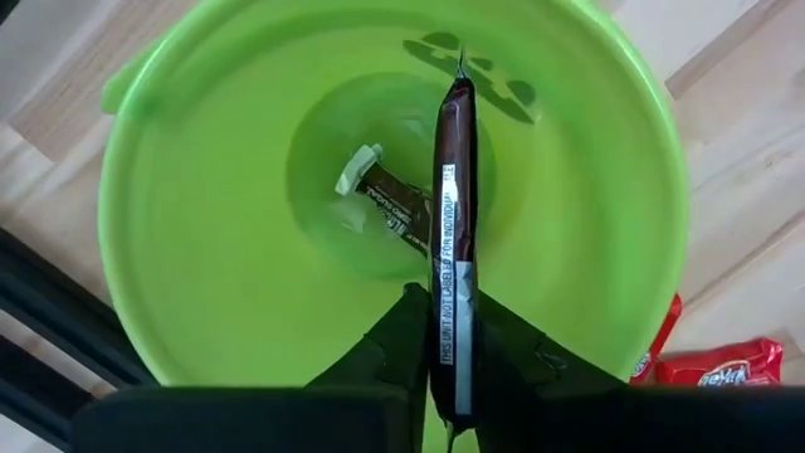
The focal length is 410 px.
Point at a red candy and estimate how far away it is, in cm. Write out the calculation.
Pixel: (742, 364)
Endpoints: (656, 364), (779, 360)
Size in the image = sqrt((779 - 656)^2 + (364 - 360)^2) = 123 px
True size: about 7.9 cm
Depth = focal length * true size / size in the image = 410 * 7.9 / 123 = 26.3 cm
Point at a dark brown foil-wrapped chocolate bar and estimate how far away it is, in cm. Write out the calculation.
Pixel: (454, 278)
Endpoints: (454, 83), (454, 423)
Size in the image = 423 - 83 = 340 px
True size: about 6.9 cm
Depth = focal length * true size / size in the image = 410 * 6.9 / 340 = 8.3 cm
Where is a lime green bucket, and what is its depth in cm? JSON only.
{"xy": [278, 83], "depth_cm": 13.2}
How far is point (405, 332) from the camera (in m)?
0.076
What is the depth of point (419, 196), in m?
0.199
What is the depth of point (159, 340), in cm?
11.0
